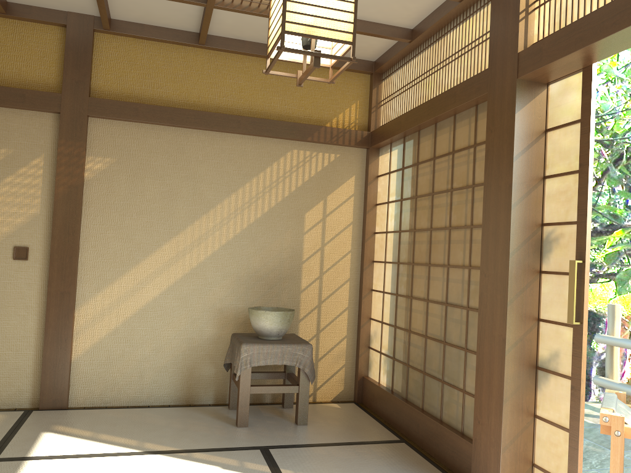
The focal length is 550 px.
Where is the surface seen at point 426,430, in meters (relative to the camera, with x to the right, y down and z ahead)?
(0.74, 1.29, 3.61)

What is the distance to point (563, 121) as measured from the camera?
2.78 metres

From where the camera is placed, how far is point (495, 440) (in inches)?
111

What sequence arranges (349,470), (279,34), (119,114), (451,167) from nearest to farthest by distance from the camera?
1. (279,34)
2. (349,470)
3. (451,167)
4. (119,114)

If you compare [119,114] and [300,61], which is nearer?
[300,61]

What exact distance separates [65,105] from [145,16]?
0.91m

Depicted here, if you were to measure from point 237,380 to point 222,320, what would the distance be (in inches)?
30.0

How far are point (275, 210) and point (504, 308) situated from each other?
7.60ft

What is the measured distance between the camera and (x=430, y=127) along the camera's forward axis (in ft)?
12.9

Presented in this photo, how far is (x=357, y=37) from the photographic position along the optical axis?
4.33 metres

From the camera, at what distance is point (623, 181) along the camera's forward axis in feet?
26.0

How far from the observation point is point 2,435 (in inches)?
136

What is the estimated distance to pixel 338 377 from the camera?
187 inches

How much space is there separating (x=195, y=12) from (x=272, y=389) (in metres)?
2.82

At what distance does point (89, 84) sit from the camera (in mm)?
4178

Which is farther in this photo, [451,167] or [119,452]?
[451,167]

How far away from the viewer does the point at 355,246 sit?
4830mm

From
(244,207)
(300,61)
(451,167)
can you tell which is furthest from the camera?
(244,207)

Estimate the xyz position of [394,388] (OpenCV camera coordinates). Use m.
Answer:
(0.61, 1.18, 4.23)

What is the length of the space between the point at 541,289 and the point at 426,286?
106 centimetres

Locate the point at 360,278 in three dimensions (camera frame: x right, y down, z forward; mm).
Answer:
(395, 368, 4829)

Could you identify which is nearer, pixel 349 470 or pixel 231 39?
pixel 349 470

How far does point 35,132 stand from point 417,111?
2864 millimetres
